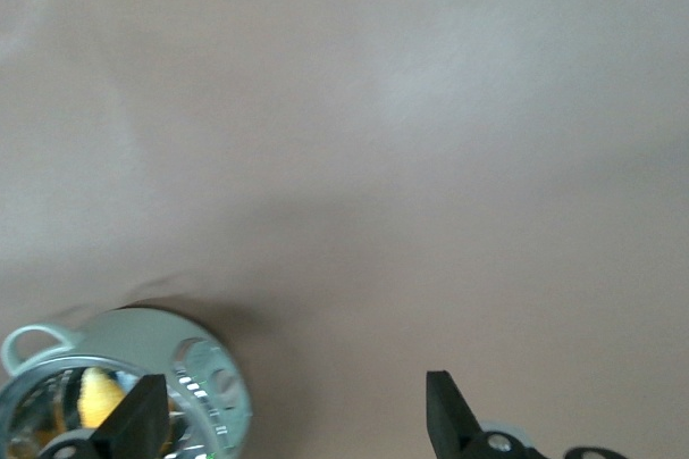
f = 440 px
1. What's the spacing between the jaw tips and the lid, in cm?
44.8 centimeters.
